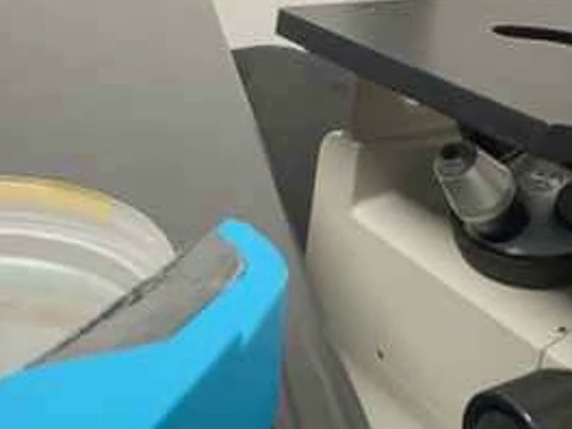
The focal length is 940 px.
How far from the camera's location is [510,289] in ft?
1.197

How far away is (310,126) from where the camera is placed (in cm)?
79.6

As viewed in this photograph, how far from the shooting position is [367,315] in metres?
0.430

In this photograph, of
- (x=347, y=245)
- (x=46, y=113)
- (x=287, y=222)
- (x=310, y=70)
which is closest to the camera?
(x=287, y=222)

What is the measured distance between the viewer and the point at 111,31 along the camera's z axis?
445 millimetres

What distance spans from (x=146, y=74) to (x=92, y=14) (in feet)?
0.377

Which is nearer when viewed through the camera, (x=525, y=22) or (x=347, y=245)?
(x=525, y=22)

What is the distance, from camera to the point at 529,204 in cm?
36.5

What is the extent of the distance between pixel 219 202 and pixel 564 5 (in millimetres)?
238

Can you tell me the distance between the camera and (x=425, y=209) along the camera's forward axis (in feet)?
1.383

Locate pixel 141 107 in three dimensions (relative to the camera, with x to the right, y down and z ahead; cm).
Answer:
(-5.3, -4.0, 34.2)

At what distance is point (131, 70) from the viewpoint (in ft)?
1.264

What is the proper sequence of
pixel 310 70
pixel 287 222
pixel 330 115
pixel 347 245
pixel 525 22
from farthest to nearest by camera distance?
pixel 310 70 > pixel 330 115 > pixel 347 245 > pixel 525 22 > pixel 287 222

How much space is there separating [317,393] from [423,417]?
0.746ft

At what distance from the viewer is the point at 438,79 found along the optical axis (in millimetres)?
309

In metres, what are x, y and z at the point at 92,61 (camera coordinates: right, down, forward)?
(-0.082, -0.065, 0.392)

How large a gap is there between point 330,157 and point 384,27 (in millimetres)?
86

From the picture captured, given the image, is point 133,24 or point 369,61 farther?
point 133,24

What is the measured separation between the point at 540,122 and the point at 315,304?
0.099 m

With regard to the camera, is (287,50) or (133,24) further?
(287,50)

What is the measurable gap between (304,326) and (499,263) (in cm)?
17.5

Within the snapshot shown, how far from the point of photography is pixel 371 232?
1.375 ft

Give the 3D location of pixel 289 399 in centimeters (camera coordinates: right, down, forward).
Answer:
(0.0, 3.5, 18.3)
